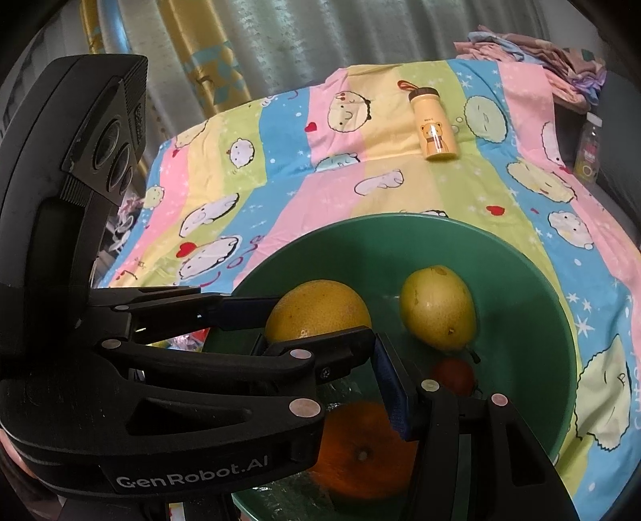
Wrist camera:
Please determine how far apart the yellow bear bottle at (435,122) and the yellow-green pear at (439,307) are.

About 374 mm.

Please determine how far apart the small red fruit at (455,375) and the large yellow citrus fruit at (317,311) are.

About 99 mm.

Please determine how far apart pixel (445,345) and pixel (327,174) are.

About 387 mm.

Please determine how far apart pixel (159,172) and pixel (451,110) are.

About 809 mm.

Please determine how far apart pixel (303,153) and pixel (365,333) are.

About 506 mm.

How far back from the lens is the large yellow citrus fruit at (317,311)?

About 112 mm.

